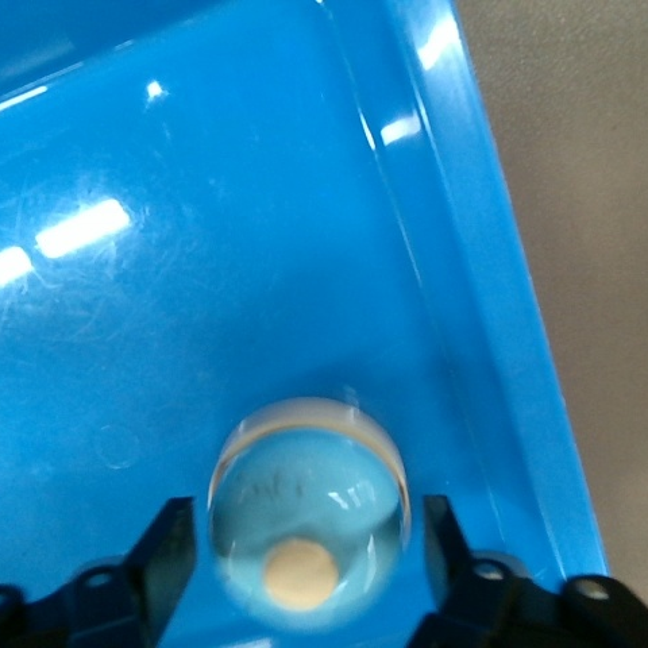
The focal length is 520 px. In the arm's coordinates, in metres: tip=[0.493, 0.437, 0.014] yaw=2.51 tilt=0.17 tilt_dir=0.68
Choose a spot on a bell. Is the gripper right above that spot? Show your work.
Bell: at (308, 505)
Spot straight below the gripper: (307, 516)
Gap right in the picture ≈ 0.003 m
Gap up in the picture ≈ 0.018 m
Picture right, in the arm's axes = (cos(yaw), sin(yaw)) = (cos(2.51), sin(2.51)) = (-0.807, 0.590)
Picture up, in the arm's axes = (-sin(yaw), cos(yaw)) = (-0.590, -0.807)
Move = gap right × picture right + gap up × picture up = 0.003 × (-0.807, 0.590) + 0.018 × (-0.590, -0.807) = (-0.013, -0.013) m
Target = tip + move = (0.493, 0.437) + (-0.013, -0.013) = (0.480, 0.424) m
Length of the move = √((-0.013)² + (-0.013)²) = 0.018 m
Lined up (within 0.02 m)? 0.018 < 0.02, so yes
